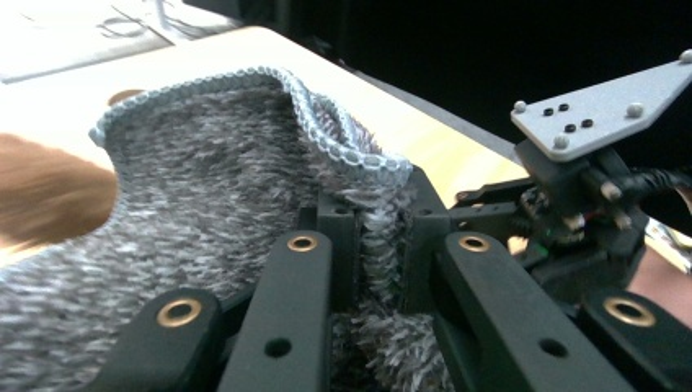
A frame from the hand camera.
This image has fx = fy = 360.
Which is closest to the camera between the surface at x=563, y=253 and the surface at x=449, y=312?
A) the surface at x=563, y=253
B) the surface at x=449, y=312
B

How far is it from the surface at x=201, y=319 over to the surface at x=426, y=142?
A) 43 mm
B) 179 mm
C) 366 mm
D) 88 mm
C

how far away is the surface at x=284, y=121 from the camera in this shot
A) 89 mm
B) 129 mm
B

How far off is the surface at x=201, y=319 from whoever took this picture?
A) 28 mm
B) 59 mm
B

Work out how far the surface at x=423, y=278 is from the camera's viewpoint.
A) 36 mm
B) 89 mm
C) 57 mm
B

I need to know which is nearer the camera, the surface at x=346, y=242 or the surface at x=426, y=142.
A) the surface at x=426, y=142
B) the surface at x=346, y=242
B

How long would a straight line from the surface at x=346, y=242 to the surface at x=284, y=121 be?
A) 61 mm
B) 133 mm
A

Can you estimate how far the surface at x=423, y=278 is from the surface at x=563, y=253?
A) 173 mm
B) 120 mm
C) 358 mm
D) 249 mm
B

